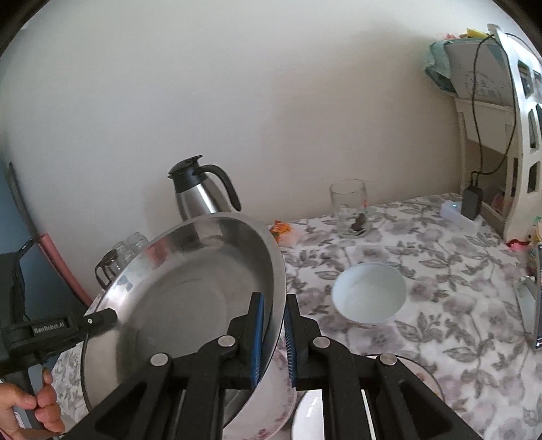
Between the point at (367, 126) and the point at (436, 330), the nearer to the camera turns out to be the point at (436, 330).
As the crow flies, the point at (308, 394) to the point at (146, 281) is 236 mm.
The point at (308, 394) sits 199 mm from the camera.
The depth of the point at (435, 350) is 197 mm.
